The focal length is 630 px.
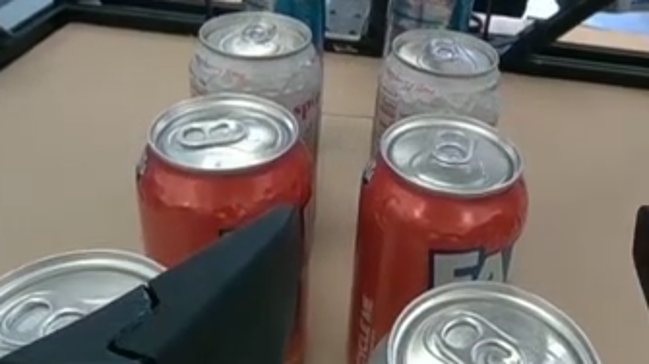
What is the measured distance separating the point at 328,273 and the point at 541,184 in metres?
0.234

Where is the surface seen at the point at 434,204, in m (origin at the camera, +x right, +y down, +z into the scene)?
(0.039, 0.008, 0.219)

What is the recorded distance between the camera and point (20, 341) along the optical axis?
163 millimetres

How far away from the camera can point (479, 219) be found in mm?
217

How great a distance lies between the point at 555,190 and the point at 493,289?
0.365 metres

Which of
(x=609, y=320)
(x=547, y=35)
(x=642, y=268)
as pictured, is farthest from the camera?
(x=547, y=35)

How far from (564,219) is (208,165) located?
34.6 centimetres

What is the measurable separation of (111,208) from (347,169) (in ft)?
0.551

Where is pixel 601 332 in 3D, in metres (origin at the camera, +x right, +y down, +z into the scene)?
(0.179, 0.097, 0.392)

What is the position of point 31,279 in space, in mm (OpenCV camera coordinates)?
(-76, 25, 180)

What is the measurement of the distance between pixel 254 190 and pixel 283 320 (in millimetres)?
131

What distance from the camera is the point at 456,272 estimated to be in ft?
0.736

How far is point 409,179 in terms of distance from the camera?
8.71 inches

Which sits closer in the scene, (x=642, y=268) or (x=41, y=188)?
(x=642, y=268)

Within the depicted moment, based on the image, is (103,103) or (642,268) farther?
(103,103)

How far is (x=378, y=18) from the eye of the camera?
0.672m

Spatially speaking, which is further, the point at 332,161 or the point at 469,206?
the point at 332,161

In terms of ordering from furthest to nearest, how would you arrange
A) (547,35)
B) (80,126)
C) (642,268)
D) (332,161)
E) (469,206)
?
(547,35)
(80,126)
(332,161)
(469,206)
(642,268)

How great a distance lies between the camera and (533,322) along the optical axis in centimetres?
16.7

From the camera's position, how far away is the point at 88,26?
71.9 cm

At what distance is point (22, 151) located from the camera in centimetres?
51.9

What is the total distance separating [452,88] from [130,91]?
395mm

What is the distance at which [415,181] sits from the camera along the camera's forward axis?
0.220 m
